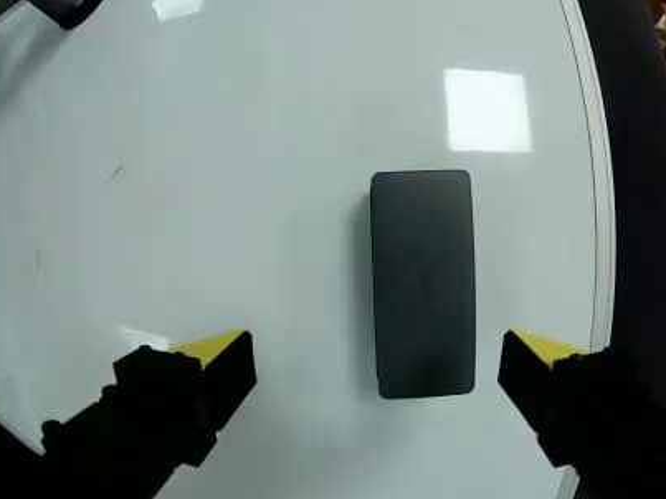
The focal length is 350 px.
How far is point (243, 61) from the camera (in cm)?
20.6
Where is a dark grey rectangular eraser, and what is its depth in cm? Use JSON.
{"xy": [418, 209], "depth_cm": 15.7}
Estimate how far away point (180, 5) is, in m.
0.213
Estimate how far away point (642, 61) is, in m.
0.203
